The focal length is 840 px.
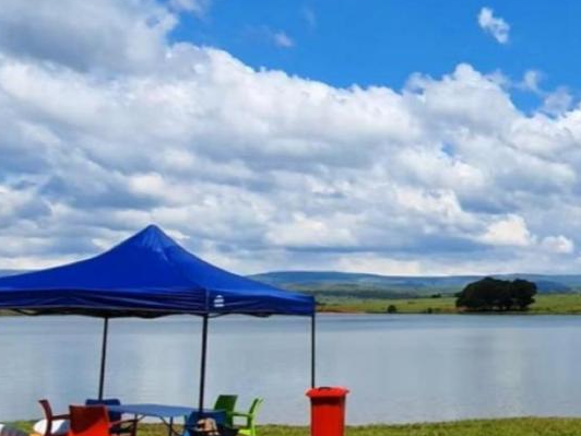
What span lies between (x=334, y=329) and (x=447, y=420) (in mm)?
56006

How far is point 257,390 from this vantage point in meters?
26.1

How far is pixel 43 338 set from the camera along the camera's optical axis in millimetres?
59207

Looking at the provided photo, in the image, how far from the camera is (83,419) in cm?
1022

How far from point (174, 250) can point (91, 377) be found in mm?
19972

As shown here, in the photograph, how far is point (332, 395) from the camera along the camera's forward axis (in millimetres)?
11836

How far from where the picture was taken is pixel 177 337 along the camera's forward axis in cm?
6295

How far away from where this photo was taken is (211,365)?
36.0 metres

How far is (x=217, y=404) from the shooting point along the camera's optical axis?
1249 cm

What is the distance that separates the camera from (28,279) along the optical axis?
35.9ft

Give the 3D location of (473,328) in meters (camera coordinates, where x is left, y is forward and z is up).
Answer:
(-15.84, 71.54, -9.64)

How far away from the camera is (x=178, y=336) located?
64946 millimetres

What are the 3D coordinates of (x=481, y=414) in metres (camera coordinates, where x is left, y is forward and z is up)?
(-4.78, 20.61, -4.95)

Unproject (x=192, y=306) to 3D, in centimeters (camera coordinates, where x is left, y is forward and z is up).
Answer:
(123, 1057, -114)

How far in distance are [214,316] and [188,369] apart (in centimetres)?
2398
